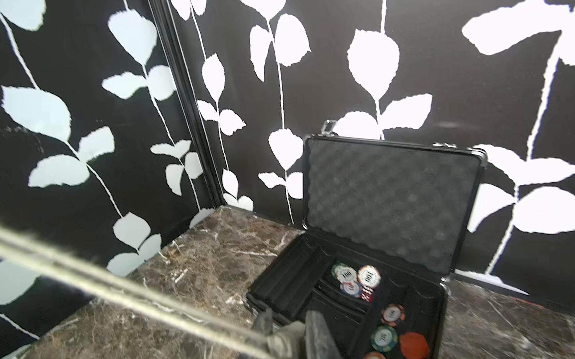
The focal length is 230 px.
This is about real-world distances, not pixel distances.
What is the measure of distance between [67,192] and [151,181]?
0.550 ft

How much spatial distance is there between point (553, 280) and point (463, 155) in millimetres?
276

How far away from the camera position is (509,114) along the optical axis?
12.70 inches

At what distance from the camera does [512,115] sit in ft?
1.051

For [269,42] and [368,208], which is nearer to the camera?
[368,208]

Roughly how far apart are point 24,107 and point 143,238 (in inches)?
13.40

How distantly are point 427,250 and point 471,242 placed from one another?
0.105 meters

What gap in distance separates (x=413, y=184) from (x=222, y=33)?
0.491 meters

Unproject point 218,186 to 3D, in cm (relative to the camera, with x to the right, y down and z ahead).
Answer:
(-23.4, 2.5, 76.9)

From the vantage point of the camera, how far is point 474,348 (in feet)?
1.042

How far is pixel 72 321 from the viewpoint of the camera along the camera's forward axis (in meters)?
0.436

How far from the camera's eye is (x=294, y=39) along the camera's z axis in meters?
0.440

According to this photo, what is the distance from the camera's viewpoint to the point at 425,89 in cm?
36.3

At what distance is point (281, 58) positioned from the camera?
469 mm

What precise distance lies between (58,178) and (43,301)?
240mm

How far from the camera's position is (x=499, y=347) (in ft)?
1.035

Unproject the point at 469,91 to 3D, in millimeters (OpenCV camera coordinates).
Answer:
(263, -117, 336)

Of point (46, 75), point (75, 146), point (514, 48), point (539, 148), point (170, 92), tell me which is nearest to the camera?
point (514, 48)

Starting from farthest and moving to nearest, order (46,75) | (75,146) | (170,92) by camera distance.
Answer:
(170,92) → (75,146) → (46,75)

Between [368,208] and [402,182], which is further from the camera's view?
[368,208]

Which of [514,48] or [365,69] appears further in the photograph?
[365,69]

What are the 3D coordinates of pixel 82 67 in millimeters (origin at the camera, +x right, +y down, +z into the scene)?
(-421, -212, 477)

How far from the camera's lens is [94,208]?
51.0 centimetres
